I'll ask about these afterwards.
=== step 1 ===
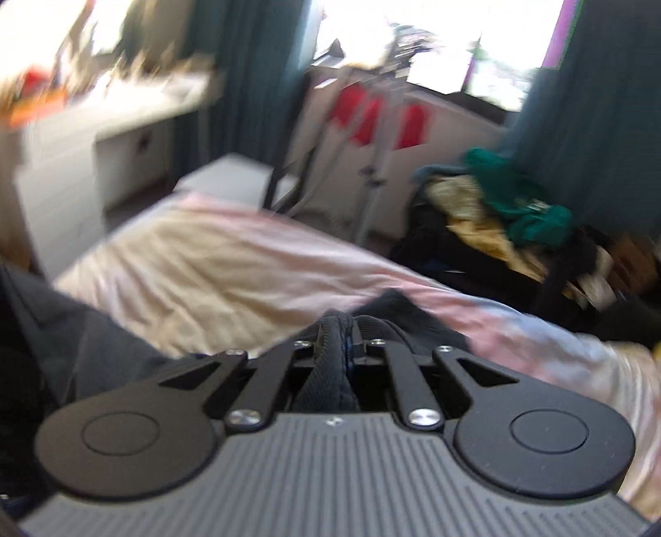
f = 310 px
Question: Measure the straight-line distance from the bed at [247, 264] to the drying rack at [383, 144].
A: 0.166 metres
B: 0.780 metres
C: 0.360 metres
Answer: B

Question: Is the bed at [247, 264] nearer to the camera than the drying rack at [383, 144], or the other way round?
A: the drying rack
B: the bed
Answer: B

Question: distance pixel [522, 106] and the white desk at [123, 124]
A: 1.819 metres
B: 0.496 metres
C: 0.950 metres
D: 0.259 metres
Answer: A

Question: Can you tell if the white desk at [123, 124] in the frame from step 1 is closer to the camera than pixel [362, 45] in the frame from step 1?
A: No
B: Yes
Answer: B

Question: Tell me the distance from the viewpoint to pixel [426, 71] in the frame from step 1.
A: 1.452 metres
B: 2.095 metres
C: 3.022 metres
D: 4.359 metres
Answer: A

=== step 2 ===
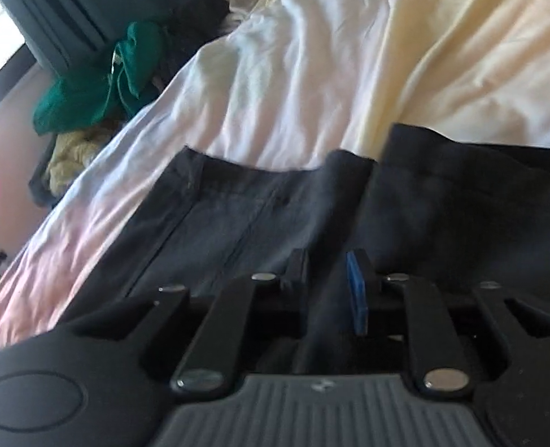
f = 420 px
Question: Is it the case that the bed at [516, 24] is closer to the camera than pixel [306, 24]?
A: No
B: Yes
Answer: B

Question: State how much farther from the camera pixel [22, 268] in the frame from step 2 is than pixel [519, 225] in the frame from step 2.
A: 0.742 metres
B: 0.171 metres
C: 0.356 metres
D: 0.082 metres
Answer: C

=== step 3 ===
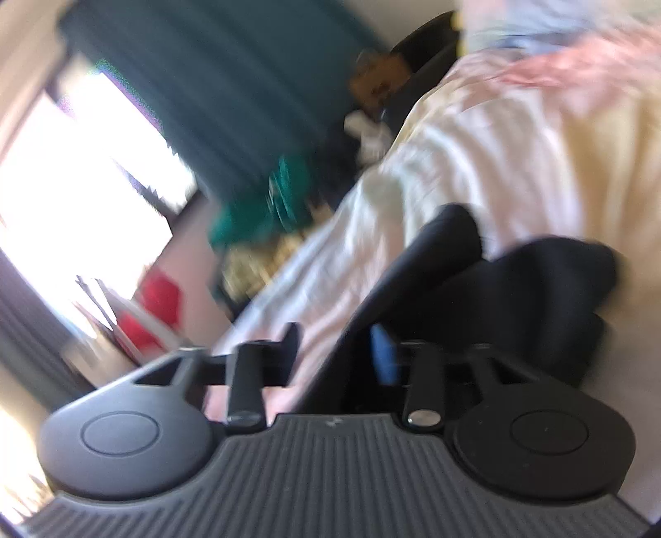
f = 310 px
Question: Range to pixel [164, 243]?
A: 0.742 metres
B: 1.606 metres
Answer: B

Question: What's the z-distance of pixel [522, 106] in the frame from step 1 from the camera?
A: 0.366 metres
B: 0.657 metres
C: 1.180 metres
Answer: C

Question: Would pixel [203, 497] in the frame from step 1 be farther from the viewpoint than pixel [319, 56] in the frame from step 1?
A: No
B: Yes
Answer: A

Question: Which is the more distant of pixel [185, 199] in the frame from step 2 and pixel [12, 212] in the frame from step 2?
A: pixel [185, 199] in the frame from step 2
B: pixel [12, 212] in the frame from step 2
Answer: B

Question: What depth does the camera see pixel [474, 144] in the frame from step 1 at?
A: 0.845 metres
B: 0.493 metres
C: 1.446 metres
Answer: C

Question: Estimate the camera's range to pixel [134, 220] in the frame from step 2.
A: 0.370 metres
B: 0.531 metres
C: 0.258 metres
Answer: A

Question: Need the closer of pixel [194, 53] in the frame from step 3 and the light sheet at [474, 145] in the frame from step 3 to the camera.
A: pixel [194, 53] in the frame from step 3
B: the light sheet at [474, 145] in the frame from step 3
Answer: B

